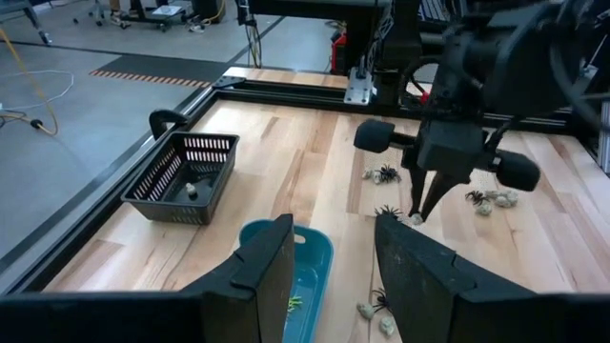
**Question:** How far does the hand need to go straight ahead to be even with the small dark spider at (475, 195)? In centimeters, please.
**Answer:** 31.7 cm

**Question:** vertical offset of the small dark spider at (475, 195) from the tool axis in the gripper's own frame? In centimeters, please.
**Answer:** Down 12.8 cm

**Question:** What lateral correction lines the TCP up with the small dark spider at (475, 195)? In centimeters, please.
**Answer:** Right 23.4 cm

